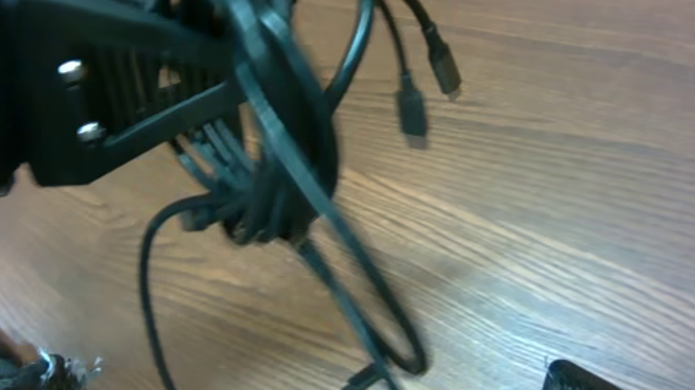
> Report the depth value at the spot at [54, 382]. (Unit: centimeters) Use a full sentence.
The spot at [54, 382] lies at roughly 8.1 centimeters from the camera.
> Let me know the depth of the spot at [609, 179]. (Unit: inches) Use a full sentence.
From where the picture was taken, the spot at [609, 179] is about 17.2 inches away.
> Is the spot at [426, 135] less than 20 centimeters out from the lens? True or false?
False
